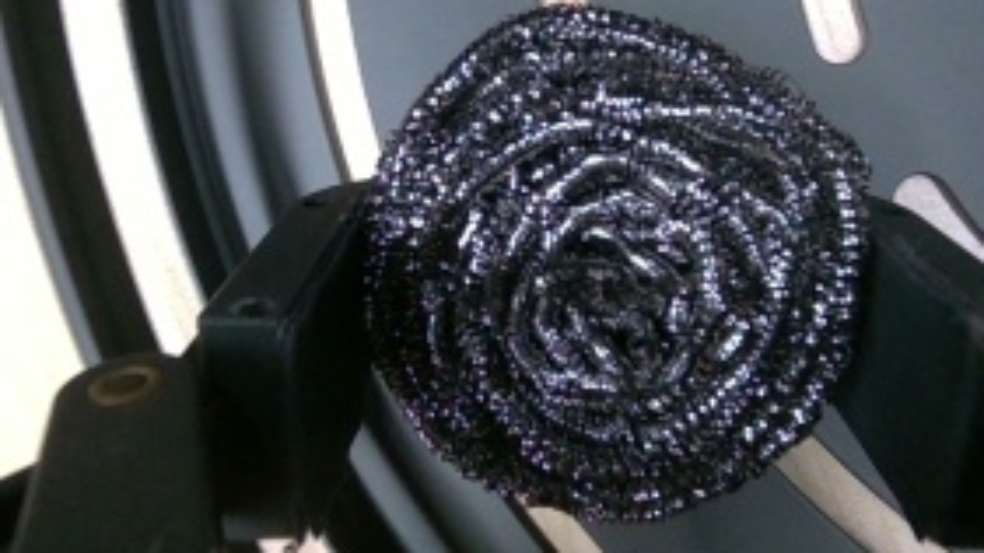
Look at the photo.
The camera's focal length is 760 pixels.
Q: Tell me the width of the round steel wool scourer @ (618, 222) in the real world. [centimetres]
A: 4.8 cm
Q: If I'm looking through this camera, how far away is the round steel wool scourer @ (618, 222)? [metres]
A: 0.067 m
